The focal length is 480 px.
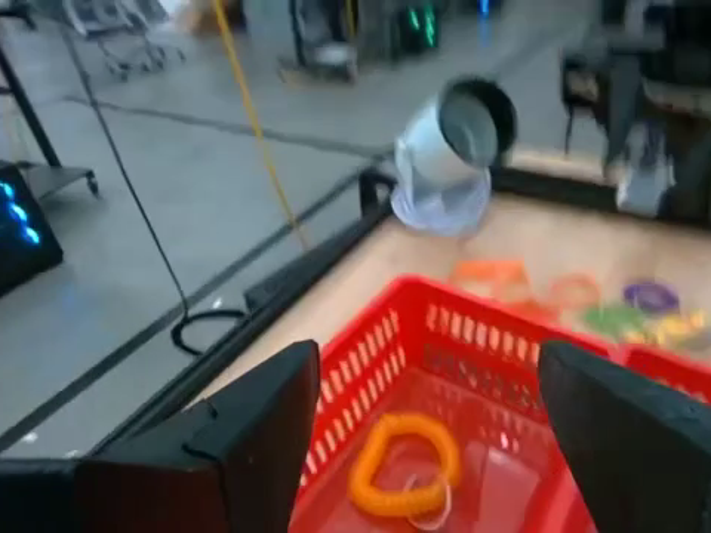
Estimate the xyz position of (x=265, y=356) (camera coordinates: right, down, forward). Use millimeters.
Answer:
(-90, 91, 490)

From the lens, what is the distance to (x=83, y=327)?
1934 millimetres

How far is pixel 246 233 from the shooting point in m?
2.411

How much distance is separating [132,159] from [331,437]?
3.528m

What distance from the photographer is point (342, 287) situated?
1.861 feet

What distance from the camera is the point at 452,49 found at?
4.848 meters

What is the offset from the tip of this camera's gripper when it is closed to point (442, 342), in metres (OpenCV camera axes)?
(0.030, 0.021, 0.147)

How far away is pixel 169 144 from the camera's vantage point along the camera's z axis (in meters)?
3.503

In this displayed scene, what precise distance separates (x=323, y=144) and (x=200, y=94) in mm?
1841

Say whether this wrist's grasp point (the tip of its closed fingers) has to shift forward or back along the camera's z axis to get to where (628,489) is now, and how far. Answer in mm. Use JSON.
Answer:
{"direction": "back", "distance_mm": 37}

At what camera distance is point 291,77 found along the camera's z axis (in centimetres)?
454.1

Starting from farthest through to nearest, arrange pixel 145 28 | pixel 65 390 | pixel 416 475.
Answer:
1. pixel 145 28
2. pixel 65 390
3. pixel 416 475

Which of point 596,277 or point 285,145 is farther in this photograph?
point 285,145

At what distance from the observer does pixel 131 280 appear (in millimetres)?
2167

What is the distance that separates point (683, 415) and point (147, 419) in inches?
17.32

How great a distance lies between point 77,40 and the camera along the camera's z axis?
500.8 centimetres

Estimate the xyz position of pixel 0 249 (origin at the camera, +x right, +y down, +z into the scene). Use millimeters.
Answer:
(-1518, -72, 2141)

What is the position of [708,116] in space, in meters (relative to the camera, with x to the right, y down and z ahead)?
(0.248, -0.106, 0.320)

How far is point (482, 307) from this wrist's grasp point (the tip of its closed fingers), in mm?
134

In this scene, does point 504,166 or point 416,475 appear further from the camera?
point 504,166

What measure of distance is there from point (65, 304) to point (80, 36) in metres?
3.960

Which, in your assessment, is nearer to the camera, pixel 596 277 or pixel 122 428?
pixel 122 428

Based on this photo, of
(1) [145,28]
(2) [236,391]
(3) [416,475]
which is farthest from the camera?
(1) [145,28]

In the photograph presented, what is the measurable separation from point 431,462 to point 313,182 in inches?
103.85

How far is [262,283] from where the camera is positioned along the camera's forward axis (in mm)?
1085

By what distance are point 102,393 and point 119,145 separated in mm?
2461

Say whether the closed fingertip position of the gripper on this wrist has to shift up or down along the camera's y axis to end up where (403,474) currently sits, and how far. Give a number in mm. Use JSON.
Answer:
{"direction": "down", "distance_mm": 79}
